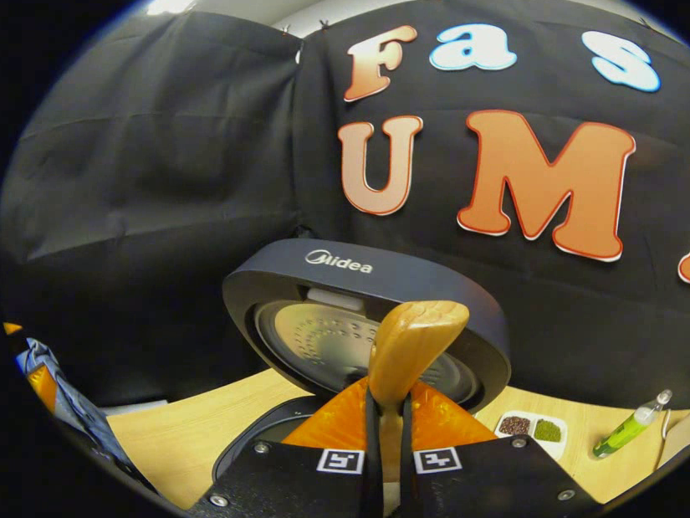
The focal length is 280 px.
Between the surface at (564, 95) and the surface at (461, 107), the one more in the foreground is the surface at (564, 95).
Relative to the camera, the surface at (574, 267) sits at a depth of 38.0 cm.
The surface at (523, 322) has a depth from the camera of 47.1 cm.
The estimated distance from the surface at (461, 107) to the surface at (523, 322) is 57.0 cm.
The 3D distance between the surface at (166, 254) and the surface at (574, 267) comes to 105.4 cm.
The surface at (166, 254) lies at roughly 70.2 cm from the camera.
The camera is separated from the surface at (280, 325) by 20.2 cm.
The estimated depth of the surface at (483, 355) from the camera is 10.7 cm.
